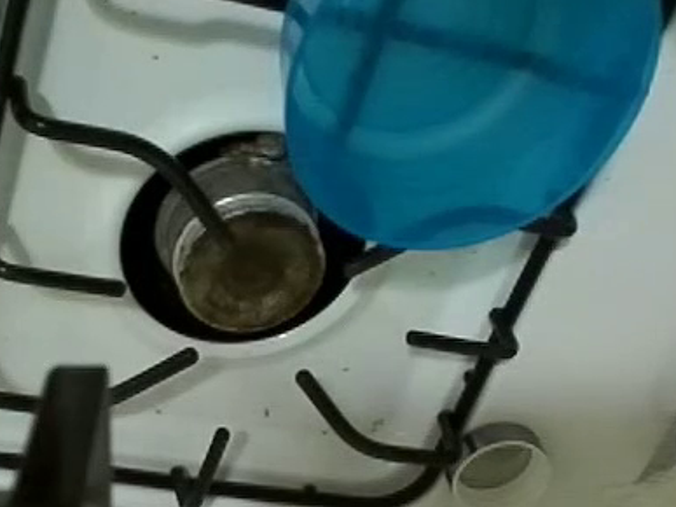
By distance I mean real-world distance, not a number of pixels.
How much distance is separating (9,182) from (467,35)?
17.7 cm

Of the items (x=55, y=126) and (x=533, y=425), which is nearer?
(x=55, y=126)

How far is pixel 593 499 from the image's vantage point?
24.18 inches

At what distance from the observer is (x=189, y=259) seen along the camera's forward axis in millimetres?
498

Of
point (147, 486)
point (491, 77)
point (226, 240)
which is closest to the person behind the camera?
point (491, 77)

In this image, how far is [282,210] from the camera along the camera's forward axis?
1.628 feet

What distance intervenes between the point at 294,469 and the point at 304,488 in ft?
0.037

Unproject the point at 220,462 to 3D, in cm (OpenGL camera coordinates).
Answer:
(-5.3, -9.4, -57.1)

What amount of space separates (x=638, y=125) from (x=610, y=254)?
59 mm

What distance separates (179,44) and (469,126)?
10.9 cm

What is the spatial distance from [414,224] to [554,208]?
0.051 m

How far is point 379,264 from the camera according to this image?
502 millimetres

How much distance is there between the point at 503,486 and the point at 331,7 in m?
0.266

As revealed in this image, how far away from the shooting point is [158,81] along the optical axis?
0.472 metres

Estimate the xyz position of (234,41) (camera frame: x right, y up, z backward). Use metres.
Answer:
(-0.039, 0.078, -0.471)

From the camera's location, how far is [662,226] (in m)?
0.530

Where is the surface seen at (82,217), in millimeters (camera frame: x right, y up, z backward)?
(-100, 14, -495)

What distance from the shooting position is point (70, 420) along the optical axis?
138 mm

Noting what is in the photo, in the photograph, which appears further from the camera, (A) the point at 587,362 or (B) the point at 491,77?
(A) the point at 587,362

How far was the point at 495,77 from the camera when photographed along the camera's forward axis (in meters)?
0.450

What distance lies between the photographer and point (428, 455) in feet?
1.886

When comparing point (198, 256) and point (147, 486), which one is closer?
point (198, 256)

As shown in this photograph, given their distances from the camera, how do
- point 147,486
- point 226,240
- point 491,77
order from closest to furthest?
1. point 491,77
2. point 226,240
3. point 147,486
